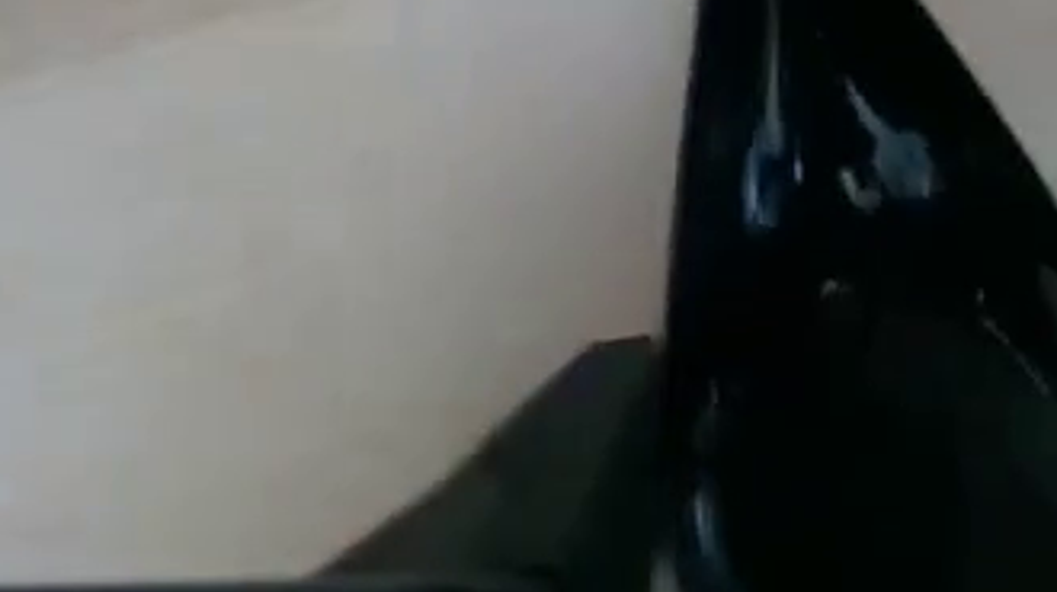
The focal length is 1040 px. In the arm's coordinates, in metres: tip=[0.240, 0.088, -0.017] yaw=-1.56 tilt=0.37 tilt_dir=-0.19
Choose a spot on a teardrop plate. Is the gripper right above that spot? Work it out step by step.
Teardrop plate: pixel (860, 225)
Where the gripper would land: (754, 351)
Offset right in the picture ≈ 0.008 m
Offset up in the picture ≈ 0.014 m
Picture right, in the arm's axes = (cos(yaw), sin(yaw)) = (cos(-1.56), sin(-1.56)) = (0.011, -1.000)
Picture up, in the arm's axes = (-sin(yaw), cos(yaw)) = (1.000, 0.011)
Move = offset right × picture right + offset up × picture up = 0.008 × (0.011, -1.000) + 0.014 × (1.000, 0.011) = (0.014, -0.008) m
Goal = tip + move = (0.240, 0.088) + (0.014, -0.008) = (0.254, 0.080) m
Distance to move = √(0.014² + (-0.008)²) = 0.016 m
Lined up (within 0.02 m)? 0.016 < 0.02, so yes
